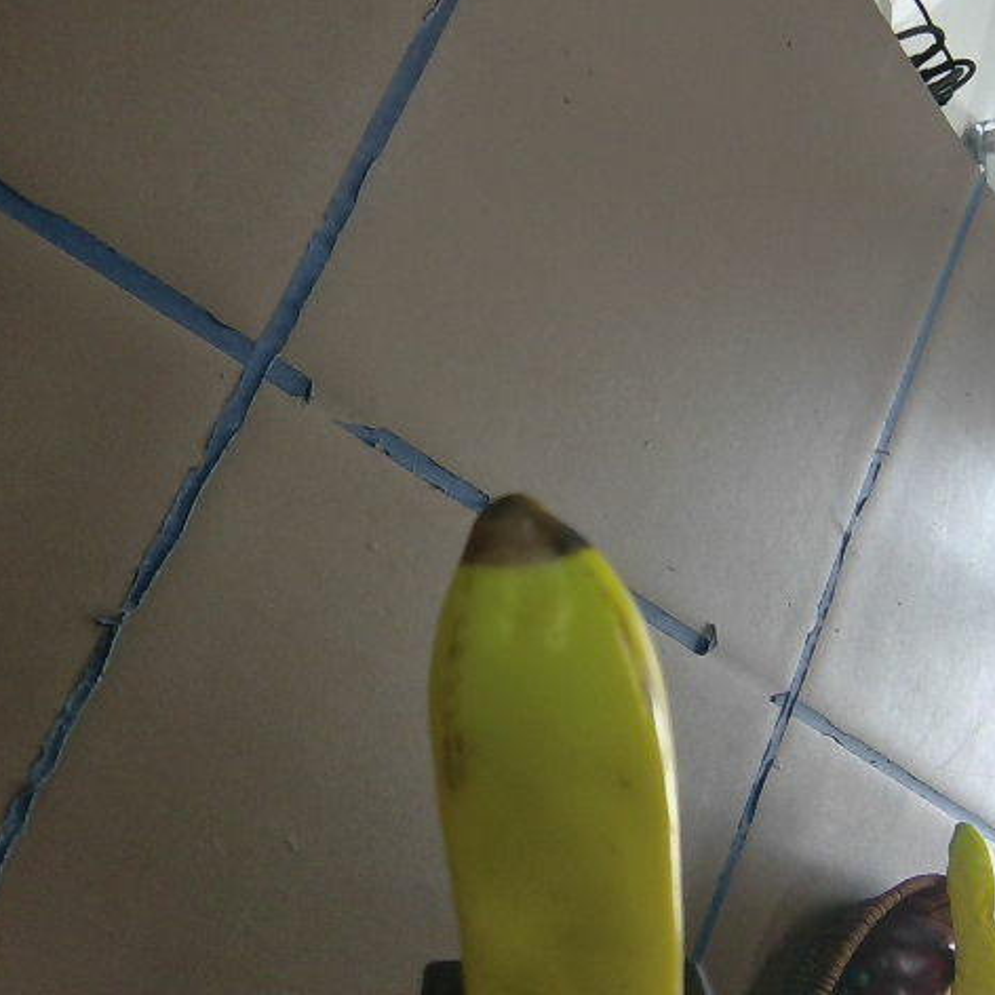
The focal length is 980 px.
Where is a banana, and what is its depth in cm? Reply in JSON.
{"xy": [551, 722], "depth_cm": 13.0}
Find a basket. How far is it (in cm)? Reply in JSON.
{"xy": [810, 964], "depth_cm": 60.7}
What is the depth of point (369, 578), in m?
0.413
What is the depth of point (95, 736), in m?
0.349
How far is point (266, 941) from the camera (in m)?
0.396
